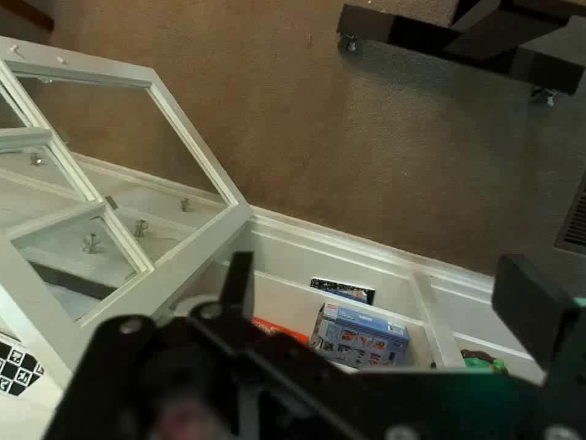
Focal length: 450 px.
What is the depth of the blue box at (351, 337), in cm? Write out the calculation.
Actual size ≈ 20.2 cm
Endpoints: (315, 326), (405, 354)
Apparent size = √((405 - 315)² + (354 - 326)²) = 94 px
Depth = focal length · actual size / apparent size = 450 · 20.2 / 94 = 96.7 cm
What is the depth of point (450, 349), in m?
0.871
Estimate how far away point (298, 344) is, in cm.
9.6
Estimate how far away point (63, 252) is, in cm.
60.6
